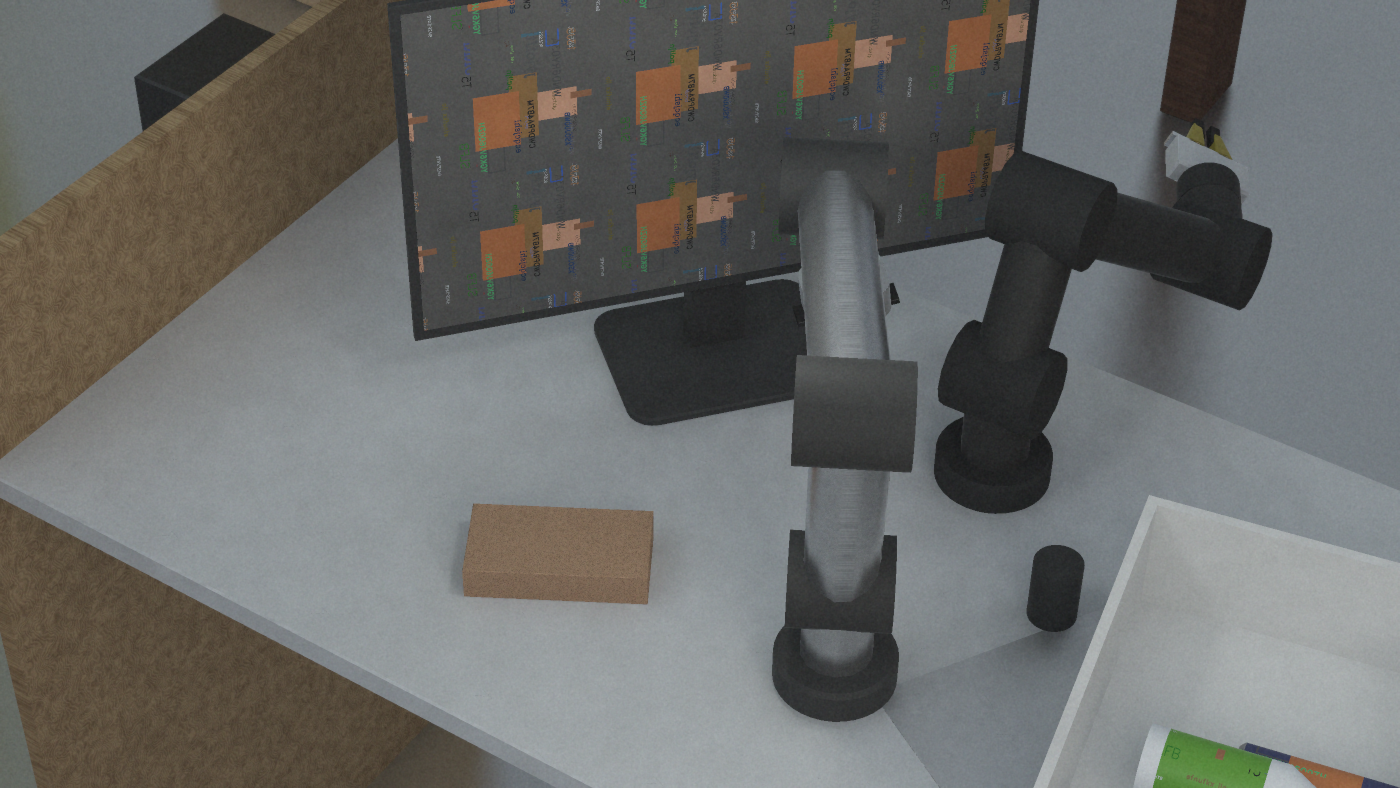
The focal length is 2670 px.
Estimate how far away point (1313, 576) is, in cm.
227.6
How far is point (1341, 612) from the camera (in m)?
2.290
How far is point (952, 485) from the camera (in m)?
2.453
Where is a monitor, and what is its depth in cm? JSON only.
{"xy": [681, 164], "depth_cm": 244.5}
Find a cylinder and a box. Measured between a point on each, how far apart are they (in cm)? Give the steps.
Cylinder: pixel (1055, 588), depth ≈ 230.9 cm
Box: pixel (558, 554), depth ≈ 236.4 cm
Difference across the image ≈ 43.3 cm
Depth difference = 236.4 − 230.9 = 5.5 cm
Distance = √(difference across the image² + depth difference²) = √(43.3² + 5.5²) = 43.6 cm
